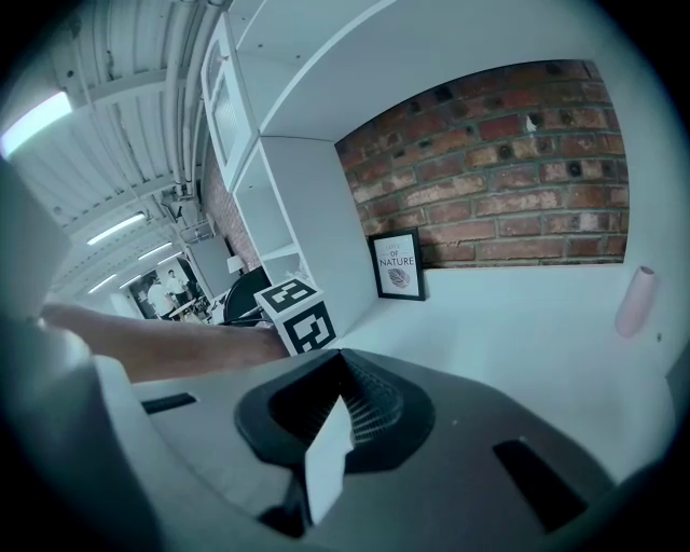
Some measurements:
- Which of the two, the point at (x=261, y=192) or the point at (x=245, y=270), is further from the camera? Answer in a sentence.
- Between the point at (x=261, y=192) and the point at (x=245, y=270), the object deeper in the scene is the point at (x=245, y=270).
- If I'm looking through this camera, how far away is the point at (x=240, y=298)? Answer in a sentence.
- The distance between the camera and the point at (x=240, y=298) comes out to 513 millimeters.
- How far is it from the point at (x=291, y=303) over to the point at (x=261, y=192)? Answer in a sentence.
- A straight line from the point at (x=291, y=303) to the point at (x=261, y=192) would be 529 millimeters long.
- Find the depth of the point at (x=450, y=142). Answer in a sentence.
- Looking through the camera, the point at (x=450, y=142) is about 291 millimeters away.
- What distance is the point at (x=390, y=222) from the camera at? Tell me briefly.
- The point at (x=390, y=222) is at a depth of 499 millimeters.
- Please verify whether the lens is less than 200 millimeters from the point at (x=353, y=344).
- No
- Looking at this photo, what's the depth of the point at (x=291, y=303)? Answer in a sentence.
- Measured from the camera, the point at (x=291, y=303) is 159 millimeters away.
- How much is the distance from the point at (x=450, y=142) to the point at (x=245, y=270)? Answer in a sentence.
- Taking depth into account, the point at (x=450, y=142) and the point at (x=245, y=270) are 2361 millimeters apart.
